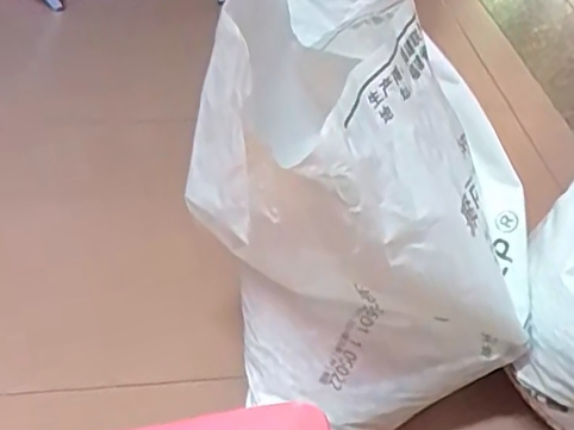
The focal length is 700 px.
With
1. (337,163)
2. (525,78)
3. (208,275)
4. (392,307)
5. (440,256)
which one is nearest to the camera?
(337,163)

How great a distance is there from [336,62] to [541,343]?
1.293ft

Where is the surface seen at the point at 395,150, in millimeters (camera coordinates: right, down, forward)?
(94, -55, 600)

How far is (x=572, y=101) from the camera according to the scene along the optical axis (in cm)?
147.1

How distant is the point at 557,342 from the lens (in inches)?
30.66

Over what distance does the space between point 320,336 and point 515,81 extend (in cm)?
101.1

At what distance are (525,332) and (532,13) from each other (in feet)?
4.14

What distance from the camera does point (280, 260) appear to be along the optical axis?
2.405 feet

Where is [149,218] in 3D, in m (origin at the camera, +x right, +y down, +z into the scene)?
(-0.254, 0.007, 1.278)

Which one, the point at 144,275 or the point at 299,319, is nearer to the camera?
the point at 299,319

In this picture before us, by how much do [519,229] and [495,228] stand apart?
0.04 meters

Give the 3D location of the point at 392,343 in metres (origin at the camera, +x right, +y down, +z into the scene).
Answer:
(0.118, 0.144, 0.787)

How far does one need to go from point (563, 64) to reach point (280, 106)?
3.368 feet

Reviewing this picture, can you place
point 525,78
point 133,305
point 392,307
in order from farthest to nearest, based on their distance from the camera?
point 525,78 > point 133,305 > point 392,307

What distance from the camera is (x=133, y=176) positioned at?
142.6 centimetres

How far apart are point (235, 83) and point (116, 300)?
2.553ft

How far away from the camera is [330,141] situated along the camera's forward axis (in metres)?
0.51

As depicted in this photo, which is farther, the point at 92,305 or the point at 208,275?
the point at 92,305

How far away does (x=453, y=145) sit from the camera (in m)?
0.68

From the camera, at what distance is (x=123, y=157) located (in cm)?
145.2

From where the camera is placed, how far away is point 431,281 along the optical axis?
66.1 cm

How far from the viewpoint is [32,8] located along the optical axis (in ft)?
5.42

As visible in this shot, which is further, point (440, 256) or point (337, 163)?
point (440, 256)
